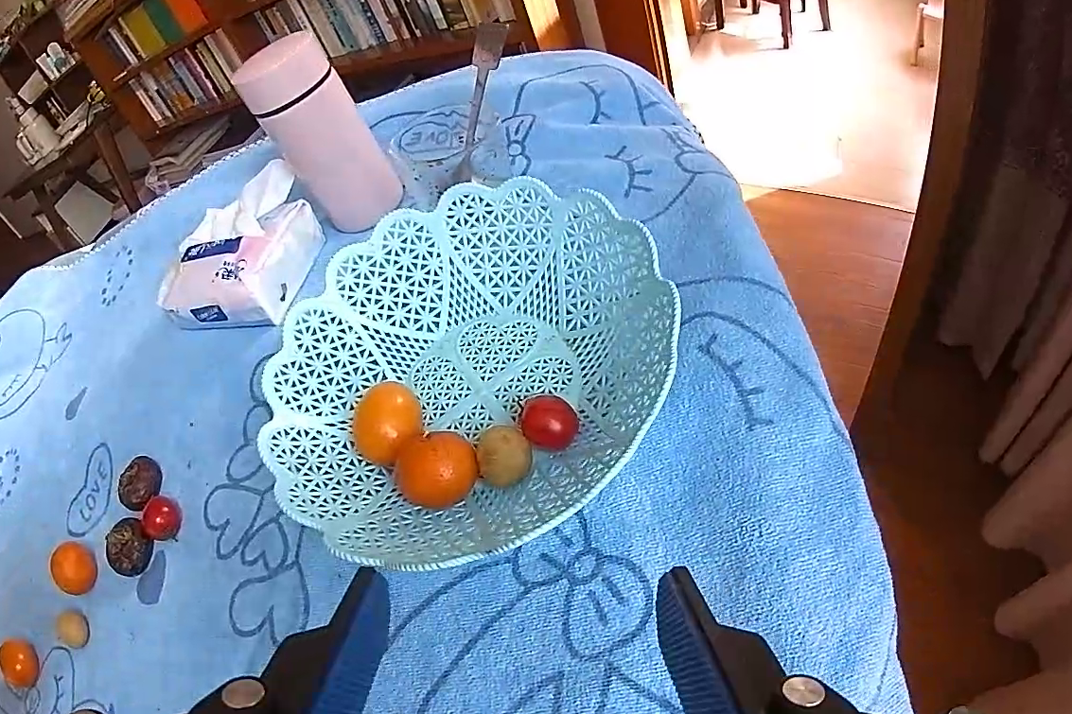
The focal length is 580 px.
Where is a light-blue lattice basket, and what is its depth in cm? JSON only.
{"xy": [505, 294], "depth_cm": 32.8}
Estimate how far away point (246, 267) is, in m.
0.364
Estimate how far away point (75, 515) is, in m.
0.372
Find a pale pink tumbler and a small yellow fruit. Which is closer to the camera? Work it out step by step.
Pale pink tumbler: at (289, 85), depth ≈ 30.5 cm
Small yellow fruit: at (505, 457), depth ≈ 26.5 cm
Depths: 26.5 < 30.5
Closer to the camera: small yellow fruit
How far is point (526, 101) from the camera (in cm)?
41.9
